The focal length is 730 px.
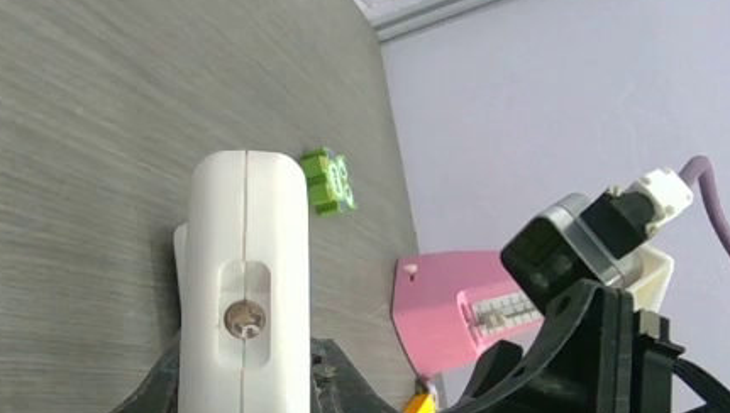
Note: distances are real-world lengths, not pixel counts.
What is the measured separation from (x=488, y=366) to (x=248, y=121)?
0.293 metres

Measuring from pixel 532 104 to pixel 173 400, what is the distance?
89.8 centimetres

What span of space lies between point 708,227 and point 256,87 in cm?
56.4

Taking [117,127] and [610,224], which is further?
[117,127]

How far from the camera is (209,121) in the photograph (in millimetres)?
457

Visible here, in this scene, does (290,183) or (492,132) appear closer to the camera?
(290,183)

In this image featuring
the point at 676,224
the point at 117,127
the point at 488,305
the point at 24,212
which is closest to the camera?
the point at 24,212

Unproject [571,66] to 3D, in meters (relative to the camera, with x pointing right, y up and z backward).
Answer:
(0.250, 0.170, -0.953)

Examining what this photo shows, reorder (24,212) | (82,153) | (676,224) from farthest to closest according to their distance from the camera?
(676,224)
(82,153)
(24,212)

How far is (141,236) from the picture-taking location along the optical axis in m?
0.350

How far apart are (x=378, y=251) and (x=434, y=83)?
0.345 m

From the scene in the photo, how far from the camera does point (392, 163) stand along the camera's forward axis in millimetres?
906

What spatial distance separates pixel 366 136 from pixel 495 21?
29.4 centimetres

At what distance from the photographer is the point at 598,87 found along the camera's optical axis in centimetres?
93.5

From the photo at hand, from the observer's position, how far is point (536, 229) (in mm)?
295

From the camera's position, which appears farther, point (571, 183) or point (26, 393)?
point (571, 183)

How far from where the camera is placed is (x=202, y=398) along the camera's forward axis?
91 mm

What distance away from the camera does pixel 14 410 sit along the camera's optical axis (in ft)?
0.796

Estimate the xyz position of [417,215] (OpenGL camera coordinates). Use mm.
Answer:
(65, -14, -968)

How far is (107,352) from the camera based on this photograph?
301 mm

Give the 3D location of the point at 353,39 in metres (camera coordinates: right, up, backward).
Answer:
(-0.017, 0.194, -0.879)

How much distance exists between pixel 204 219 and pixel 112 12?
1.051 ft

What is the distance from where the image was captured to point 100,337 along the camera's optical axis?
11.79 inches
